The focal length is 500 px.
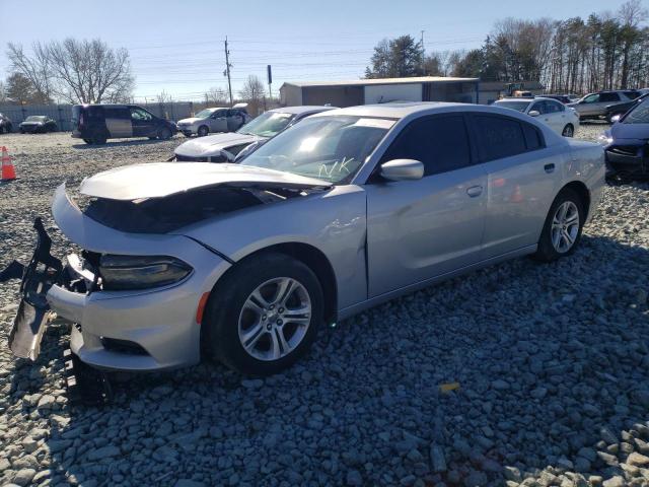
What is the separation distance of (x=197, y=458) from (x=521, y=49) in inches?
3120

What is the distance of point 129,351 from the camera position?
2754 mm

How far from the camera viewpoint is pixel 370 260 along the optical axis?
3354 millimetres

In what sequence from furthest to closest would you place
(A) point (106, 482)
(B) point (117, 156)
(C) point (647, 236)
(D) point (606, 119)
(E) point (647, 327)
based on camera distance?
1. (D) point (606, 119)
2. (B) point (117, 156)
3. (C) point (647, 236)
4. (E) point (647, 327)
5. (A) point (106, 482)

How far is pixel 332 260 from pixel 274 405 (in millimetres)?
949

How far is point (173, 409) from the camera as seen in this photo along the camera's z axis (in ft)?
9.20

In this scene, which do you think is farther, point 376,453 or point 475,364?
point 475,364

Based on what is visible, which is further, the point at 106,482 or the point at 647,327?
the point at 647,327

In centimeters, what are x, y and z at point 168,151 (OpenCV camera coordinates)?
(-575, -339, 1836)

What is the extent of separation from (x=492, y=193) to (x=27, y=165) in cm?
1531

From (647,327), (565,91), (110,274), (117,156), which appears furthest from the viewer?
(565,91)

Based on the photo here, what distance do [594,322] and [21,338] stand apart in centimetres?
398

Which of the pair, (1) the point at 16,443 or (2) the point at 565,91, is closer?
(1) the point at 16,443

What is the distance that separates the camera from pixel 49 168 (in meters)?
14.1

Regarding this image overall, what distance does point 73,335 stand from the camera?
9.89 feet

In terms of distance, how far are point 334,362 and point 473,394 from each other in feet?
2.89

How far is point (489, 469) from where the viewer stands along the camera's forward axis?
228cm

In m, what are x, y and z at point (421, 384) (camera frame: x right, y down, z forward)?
(0.58, 0.84, 2.97)

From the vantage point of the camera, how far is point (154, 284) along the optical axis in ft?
8.74

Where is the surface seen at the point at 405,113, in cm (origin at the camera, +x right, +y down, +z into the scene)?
(63, -102, 388)

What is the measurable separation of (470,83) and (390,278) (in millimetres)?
39590

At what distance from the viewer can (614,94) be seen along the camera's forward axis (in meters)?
26.7

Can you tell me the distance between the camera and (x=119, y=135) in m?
24.1
